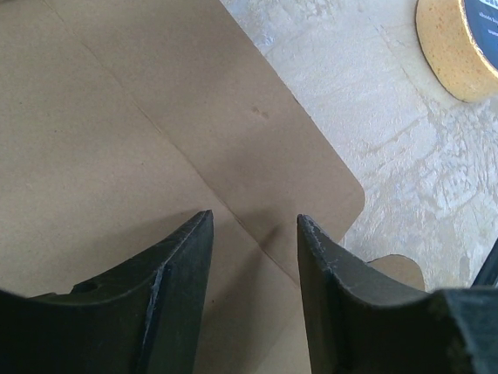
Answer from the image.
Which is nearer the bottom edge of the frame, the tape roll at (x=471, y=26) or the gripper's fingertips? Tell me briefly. The gripper's fingertips are closer to the bottom edge than the tape roll at (x=471, y=26).
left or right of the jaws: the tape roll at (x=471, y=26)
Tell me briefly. For alignment with the tape roll at (x=471, y=26), the direction of travel is right.
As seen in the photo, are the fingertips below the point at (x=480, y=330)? No.
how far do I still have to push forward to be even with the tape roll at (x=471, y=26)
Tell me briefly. The axial distance from the jaws to the tape roll at (x=471, y=26) is 15.6 cm.
